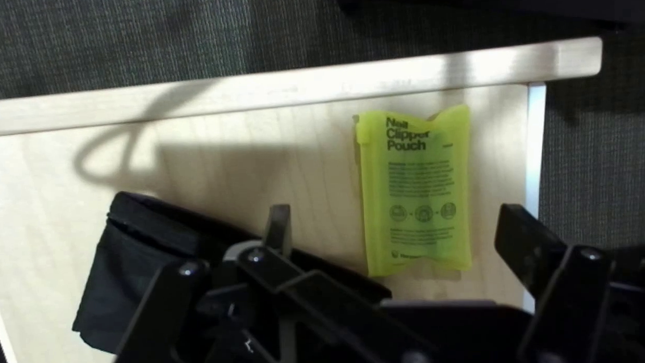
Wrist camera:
Check whether the distance from the camera to the spot at pixel 527,227 is below 20 cm.
yes
how far apart the flat black fabric-like pouch at 126,255 and the raised wooden lip at 301,87
A straight line from the flat black fabric-like pouch at 126,255 to the raised wooden lip at 301,87 would be 12.5 cm long.
Tell me how far into the scene the plastic-looking packet at 416,193 sits, measured from the camera.
The plastic-looking packet at 416,193 is at a depth of 20.2 cm.
Depth of the pale wood-grained side board at 40,201 from the viewer?
The pale wood-grained side board at 40,201 appears at a camera distance of 22.3 cm.
Which has the larger distance to the camera, the spot at pixel 303,178 or the spot at pixel 492,304?
Of the two, the spot at pixel 303,178 and the spot at pixel 492,304, the farther is the spot at pixel 303,178.
